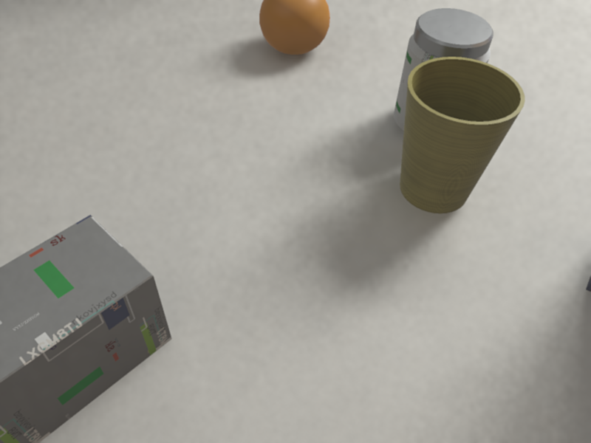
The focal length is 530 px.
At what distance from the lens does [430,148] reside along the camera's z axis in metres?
0.391

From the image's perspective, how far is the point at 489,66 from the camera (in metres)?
0.407

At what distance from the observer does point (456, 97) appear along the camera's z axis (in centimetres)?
43.3

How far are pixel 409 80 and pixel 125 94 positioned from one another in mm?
300

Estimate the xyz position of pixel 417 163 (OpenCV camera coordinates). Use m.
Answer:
(0.095, -0.045, 0.412)

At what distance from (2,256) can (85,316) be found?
16.2cm

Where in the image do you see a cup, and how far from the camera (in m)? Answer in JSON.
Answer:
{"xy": [451, 143], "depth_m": 0.377}

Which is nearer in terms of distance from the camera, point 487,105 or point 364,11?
point 487,105

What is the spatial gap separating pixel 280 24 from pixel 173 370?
14.65 inches

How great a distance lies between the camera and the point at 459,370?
351mm

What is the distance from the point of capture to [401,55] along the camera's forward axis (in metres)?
0.608

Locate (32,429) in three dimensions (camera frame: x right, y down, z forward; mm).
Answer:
(-149, 118, 299)

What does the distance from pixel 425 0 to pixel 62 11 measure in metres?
0.462

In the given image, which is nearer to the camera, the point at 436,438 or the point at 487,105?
the point at 436,438

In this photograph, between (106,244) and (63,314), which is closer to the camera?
(63,314)

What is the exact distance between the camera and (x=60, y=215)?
1.413 feet

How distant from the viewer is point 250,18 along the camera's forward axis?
65.3 centimetres

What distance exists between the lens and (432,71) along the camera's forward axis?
0.415m
